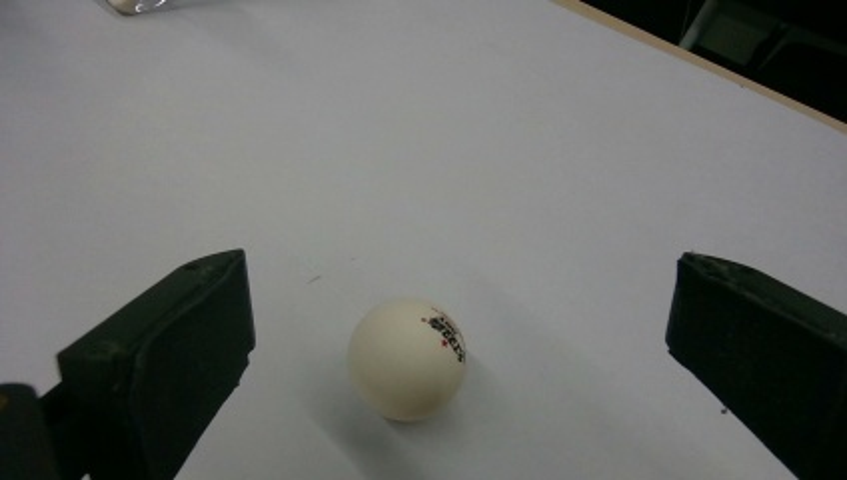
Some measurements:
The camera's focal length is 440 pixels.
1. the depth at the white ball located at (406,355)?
I'd estimate 13.1 cm.
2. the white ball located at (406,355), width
3.7 cm, roughly.
